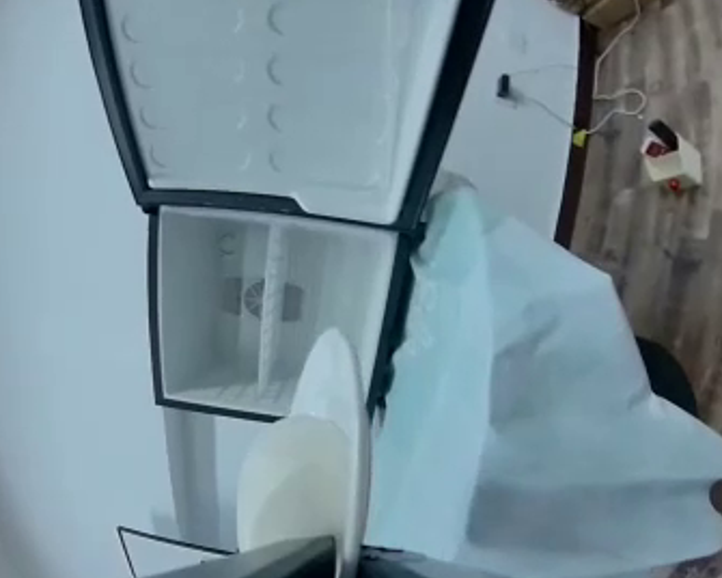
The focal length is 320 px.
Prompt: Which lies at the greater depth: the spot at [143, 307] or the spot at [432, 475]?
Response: the spot at [143, 307]

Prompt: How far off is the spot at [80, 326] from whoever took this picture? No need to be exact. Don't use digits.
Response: one hundred centimetres

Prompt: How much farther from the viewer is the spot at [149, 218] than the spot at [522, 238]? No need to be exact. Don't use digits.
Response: twenty centimetres

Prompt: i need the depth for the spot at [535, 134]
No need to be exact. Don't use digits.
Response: one hundred seventeen centimetres

